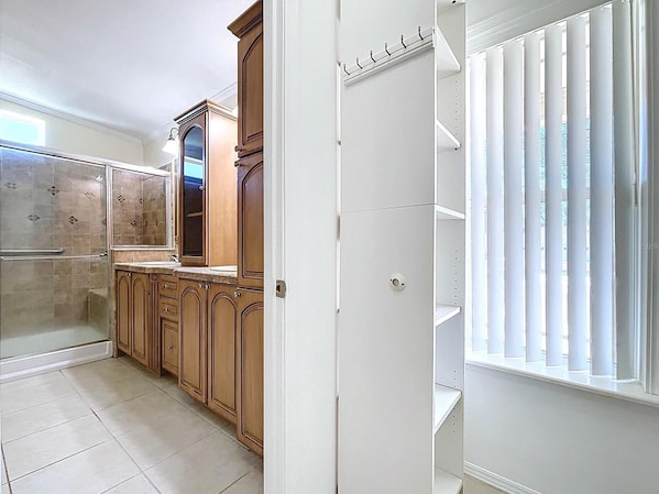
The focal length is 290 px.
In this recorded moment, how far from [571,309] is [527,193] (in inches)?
21.5

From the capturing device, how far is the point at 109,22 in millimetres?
1929

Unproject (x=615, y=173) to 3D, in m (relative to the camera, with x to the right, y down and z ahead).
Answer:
(1.16, -0.30, 1.15)

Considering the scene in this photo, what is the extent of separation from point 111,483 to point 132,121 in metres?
3.54

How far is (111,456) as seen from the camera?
1.53m

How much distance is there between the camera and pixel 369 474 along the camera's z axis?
1079 millimetres

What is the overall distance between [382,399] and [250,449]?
93cm

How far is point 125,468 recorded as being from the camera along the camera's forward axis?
57.0 inches

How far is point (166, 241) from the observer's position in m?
3.37

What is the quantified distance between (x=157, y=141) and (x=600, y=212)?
4297 millimetres

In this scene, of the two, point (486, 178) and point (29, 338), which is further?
point (29, 338)

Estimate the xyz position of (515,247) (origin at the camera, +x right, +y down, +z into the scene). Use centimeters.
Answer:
(89, 0, 137)

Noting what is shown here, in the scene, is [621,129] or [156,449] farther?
[156,449]

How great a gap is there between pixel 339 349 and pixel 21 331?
3294mm

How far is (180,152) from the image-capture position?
2.41 metres

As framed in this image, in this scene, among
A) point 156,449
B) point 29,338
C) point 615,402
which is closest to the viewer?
point 615,402

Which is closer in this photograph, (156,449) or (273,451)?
(273,451)

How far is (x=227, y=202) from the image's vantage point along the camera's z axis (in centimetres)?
225

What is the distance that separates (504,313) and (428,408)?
741 mm

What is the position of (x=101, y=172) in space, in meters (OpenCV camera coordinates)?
(-2.44, -0.80, 3.10)

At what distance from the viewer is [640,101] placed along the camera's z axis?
1.10 meters

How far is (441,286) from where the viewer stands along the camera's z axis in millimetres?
1398

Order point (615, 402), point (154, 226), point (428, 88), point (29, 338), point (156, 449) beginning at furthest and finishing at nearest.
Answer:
point (154, 226) → point (29, 338) → point (156, 449) → point (615, 402) → point (428, 88)
